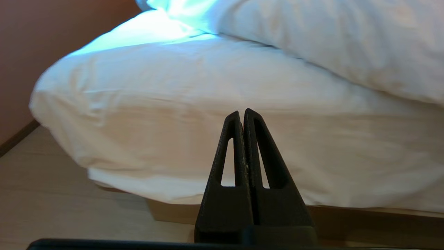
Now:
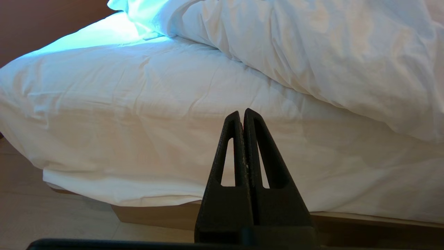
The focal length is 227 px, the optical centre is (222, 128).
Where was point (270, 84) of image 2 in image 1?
[335, 81]
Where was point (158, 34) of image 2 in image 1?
[202, 32]
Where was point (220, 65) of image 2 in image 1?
[280, 62]
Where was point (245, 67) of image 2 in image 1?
[306, 64]
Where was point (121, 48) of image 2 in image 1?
[170, 46]
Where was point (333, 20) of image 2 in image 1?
[419, 14]
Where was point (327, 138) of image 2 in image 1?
[395, 133]
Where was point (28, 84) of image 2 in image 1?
[83, 81]
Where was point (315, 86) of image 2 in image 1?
[397, 81]
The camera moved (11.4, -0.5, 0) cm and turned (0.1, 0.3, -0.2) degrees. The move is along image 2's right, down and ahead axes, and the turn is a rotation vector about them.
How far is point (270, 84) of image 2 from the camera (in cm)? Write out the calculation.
In image 1: (335, 81)
Lens distortion: small
Without the rotation = (335, 81) rotated by (-0.1, -0.3, 0.2) degrees = (334, 82)
Disparity in x = 334 - 270 = 64 px
Pixels from centre = 334 - 222 = 112 px
Depth = (focal length * move right - pixels from centre * move ahead) / disparity = (227 * 11.4 - 112 * 0) / 64 = (2587.8 - 0) / 64 = 2587.8 / 64 = 40.4 cm
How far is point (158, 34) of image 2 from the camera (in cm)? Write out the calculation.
In image 1: (202, 32)
Lens distortion: small
Without the rotation = (202, 32) rotated by (-0.1, -0.3, 0.2) degrees = (201, 32)
Disparity in x = 201 - 158 = 43 px
Pixels from centre = 201 - 222 = -21 px
Depth = (focal length * move right - pixels from centre * move ahead) / disparity = (227 * 11.4 - (-21) * 0) / 43 = (2587.8 - 0) / 43 = 2587.8 / 43 = 60.2 cm
